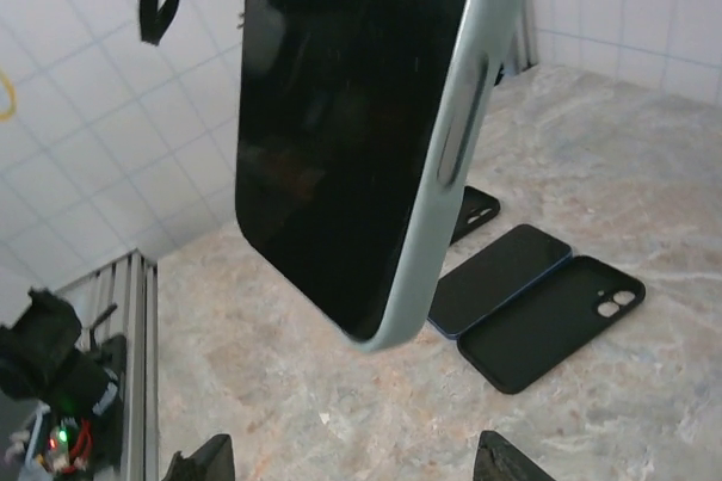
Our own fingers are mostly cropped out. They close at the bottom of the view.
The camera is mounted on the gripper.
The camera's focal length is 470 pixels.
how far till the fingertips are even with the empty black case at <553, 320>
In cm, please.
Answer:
27.3 cm more.
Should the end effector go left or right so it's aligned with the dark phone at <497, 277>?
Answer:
I'd say right.
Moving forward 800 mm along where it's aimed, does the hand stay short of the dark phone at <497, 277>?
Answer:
no
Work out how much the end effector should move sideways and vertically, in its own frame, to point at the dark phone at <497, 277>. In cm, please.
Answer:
It's 13.7 cm right and 11.2 cm down.
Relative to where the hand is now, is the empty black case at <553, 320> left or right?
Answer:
My answer: right.
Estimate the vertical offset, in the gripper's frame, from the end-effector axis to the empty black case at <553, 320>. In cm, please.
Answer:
Move the gripper 12.5 cm down.
